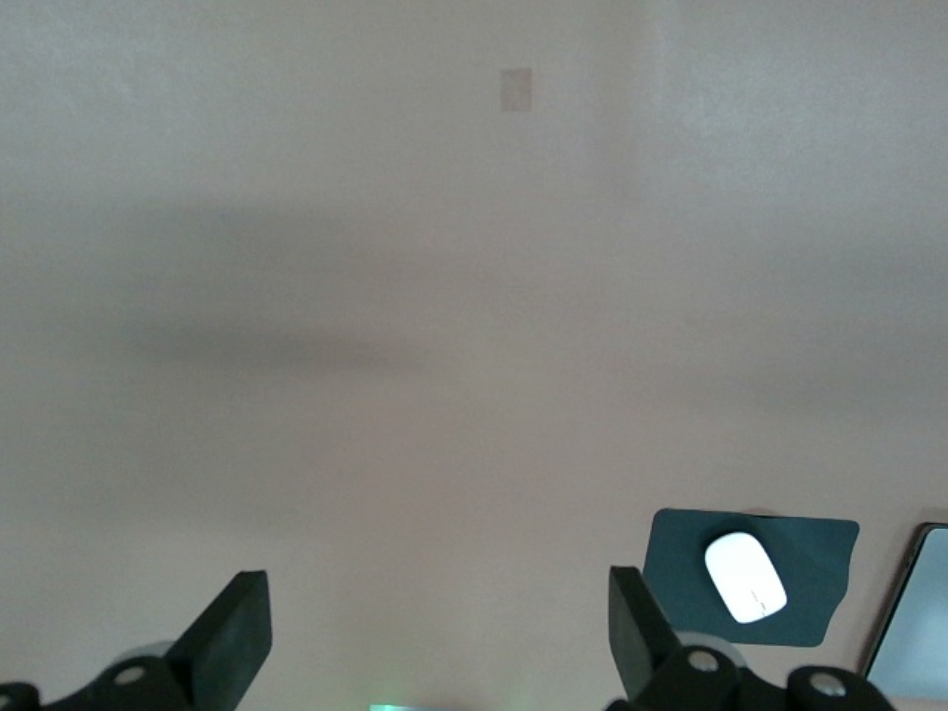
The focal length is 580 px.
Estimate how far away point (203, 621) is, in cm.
12.2
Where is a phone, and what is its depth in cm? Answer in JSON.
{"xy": [907, 655], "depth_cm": 60.0}
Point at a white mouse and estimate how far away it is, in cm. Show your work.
Location: (742, 571)
Edge pixels: (717, 590), (770, 563)
Apparent size = √((770 - 717)² + (590 - 563)²) = 59 px
Physical size ≈ 5.6 cm
Depth = focal length × physical size / apparent size = 580 × 5.6 / 59 = 55.1 cm
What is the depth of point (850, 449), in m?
0.529
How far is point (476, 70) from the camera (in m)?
0.424
